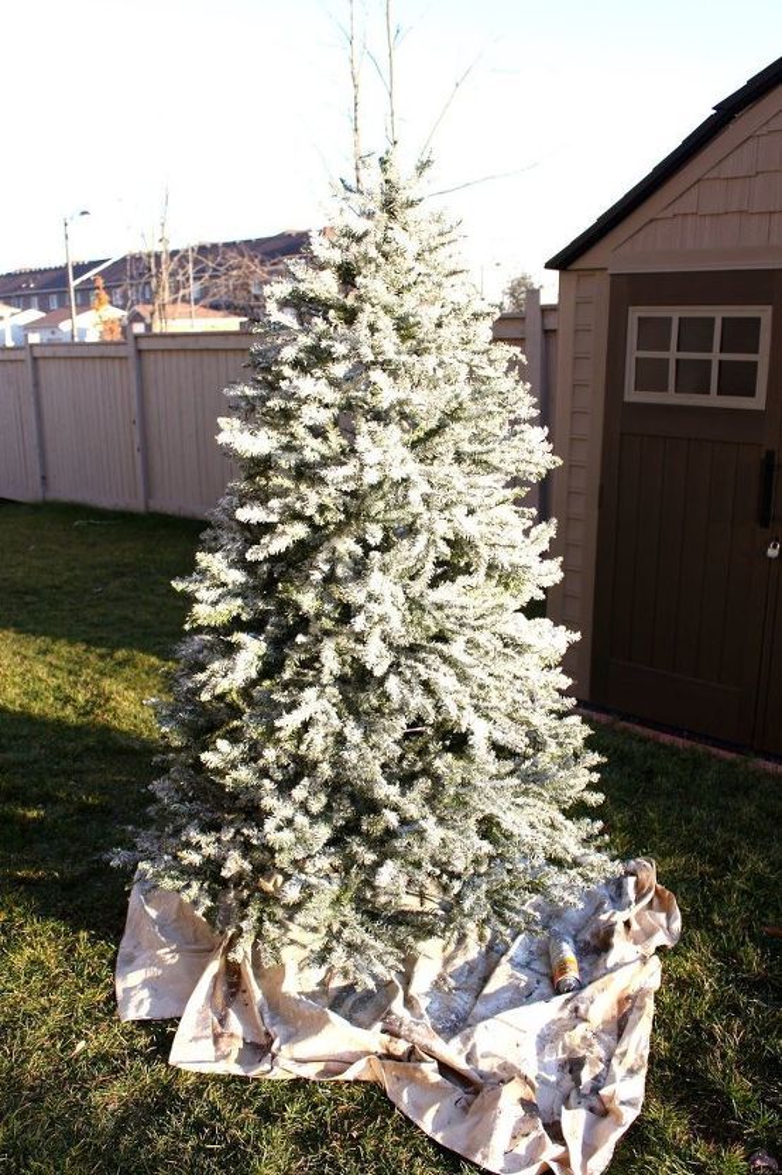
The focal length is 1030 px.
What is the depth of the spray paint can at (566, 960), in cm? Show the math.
Edges: (559, 933), (567, 993)
Physical span ≈ 20.0 cm
Span in the image = √((567 - 559)² + (993 - 933)²) = 61 px
Depth = focal length × physical span / span in the image = 1030 × 20.0 / 61 = 337.7 cm
